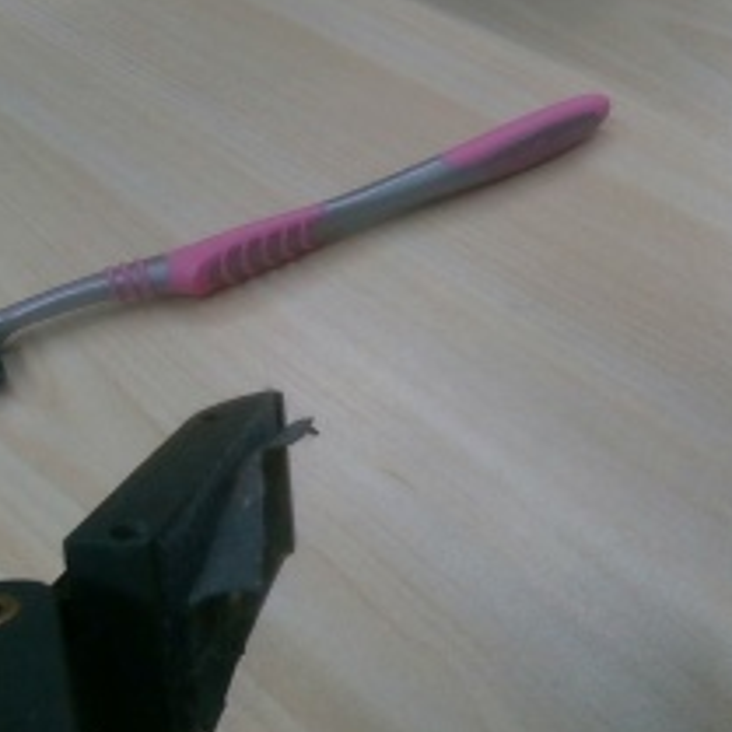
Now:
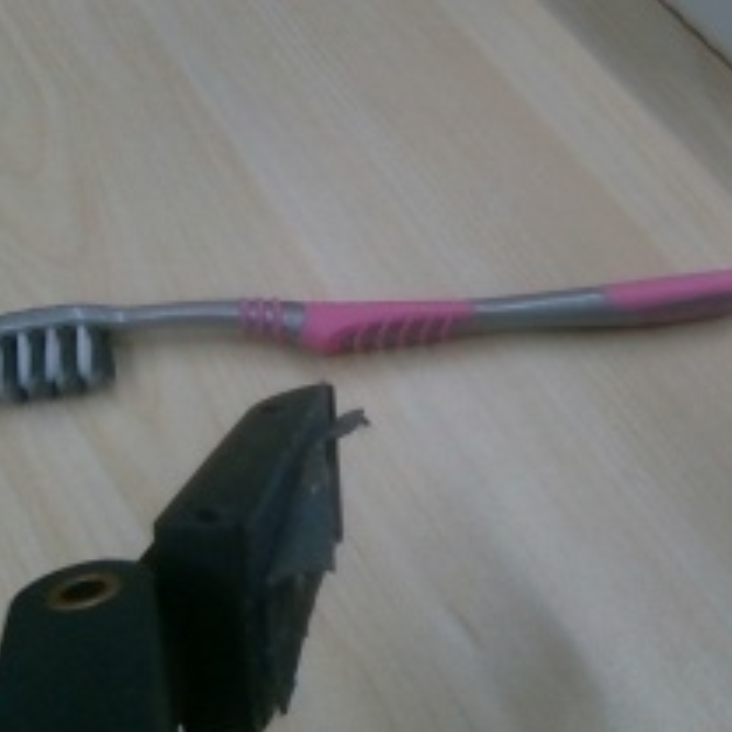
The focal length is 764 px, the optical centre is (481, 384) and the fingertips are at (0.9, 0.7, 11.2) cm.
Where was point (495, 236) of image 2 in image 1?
[333, 154]
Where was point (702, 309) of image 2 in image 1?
[542, 149]
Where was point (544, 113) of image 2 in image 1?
[352, 46]
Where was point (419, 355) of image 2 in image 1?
[291, 270]
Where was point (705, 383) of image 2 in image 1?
[576, 215]
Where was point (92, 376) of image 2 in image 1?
out of view
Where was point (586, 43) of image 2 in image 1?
out of view
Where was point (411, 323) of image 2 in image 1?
[268, 238]
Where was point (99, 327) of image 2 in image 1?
out of view
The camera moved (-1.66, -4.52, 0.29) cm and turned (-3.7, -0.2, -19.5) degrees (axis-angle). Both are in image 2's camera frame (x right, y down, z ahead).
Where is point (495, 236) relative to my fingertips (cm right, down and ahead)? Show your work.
Match in image 1: (333, 154)
Lens distortion: small
With the camera's turn undone = (333, 154) rotated by (3.7, 0.2, 19.5) degrees = (428, 63)
Disparity in y = 63 - 236 = -173 px
Pixels from centre = 63 - 384 = -321 px
Depth = (focal length * move down - pixels from centre * move ahead) / disparity = (764 * (-4.52) - (-321) * 0.29) / (-173) = (-3453.28 - (-93.09)) / (-173) = -3360.19 / (-173) = 19.4 cm
Right of the camera = (x - centre x) * depth / focal length = (495 - 481) * 19.4 / 764 = 0.4 cm
Down from the camera = (y - centre y) * depth / focal length = (236 - 384) * 19.4 / 764 = -3.8 cm
Offset = (right, down, depth) - fingertips = (0.4, -3.8, 19.4) - (0.9, 0.7, 11.2) = (-0.5, -4.5, 8.2) cm
Between the fingers? no
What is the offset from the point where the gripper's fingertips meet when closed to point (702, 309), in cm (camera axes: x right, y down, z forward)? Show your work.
Match in image 1: (542, 149)
Lens distortion: small
With the camera's turn undone = (542, 149) rotated by (3.7, 0.2, 19.5) degrees = (631, 130)
Disparity in y = 130 - 309 = -179 px
Pixels from centre = 130 - 384 = -254 px
Depth = (focal length * move down - pixels from centre * move ahead) / disparity = (764 * (-4.52) - (-254) * 0.29) / (-179) = (-3453.28 - (-73.66)) / (-179) = -3379.62 / (-179) = 18.9 cm
Right of the camera = (x - centre x) * depth / focal length = (702 - 481) * 18.9 / 764 = 5.5 cm
Down from the camera = (y - centre y) * depth / focal length = (309 - 384) * 18.9 / 764 = -1.9 cm
Offset = (right, down, depth) - fingertips = (5.5, -1.9, 18.9) - (0.9, 0.7, 11.2) = (4.6, -2.6, 7.7) cm
Between the fingers? no
